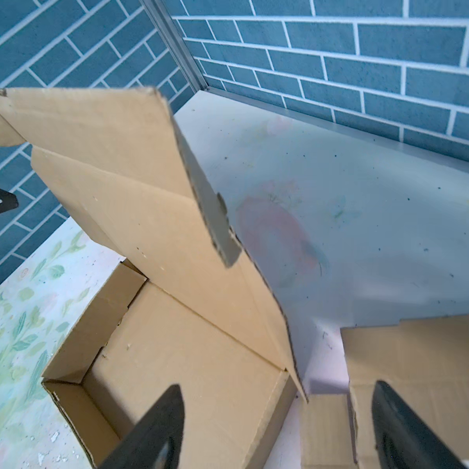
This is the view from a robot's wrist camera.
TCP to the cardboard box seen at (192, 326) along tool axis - 8.0 inches
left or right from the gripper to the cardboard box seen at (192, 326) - Left
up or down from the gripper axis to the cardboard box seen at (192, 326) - Down
